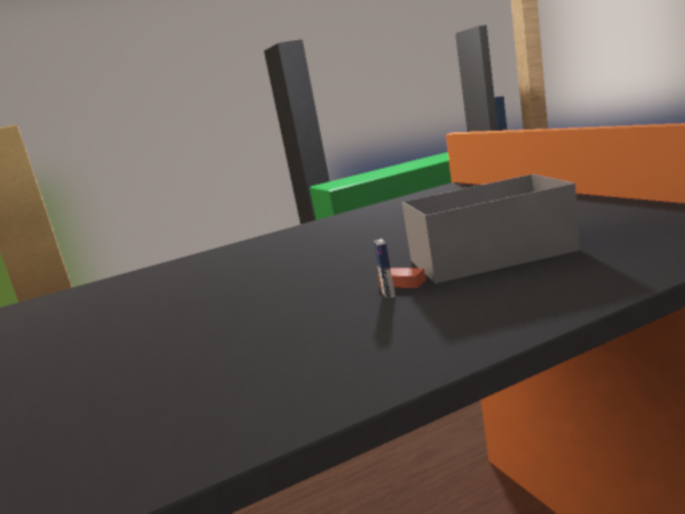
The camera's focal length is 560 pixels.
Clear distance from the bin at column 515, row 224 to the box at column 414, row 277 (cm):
0.7 centimetres
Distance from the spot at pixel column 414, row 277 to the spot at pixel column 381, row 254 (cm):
6.2 centimetres
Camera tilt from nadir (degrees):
74°
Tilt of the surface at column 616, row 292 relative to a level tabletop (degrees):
0°
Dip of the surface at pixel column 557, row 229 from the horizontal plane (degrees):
90°
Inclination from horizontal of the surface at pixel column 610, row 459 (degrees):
90°
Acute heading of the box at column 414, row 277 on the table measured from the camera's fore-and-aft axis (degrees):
56°
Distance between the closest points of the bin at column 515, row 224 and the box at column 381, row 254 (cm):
5.9 centimetres
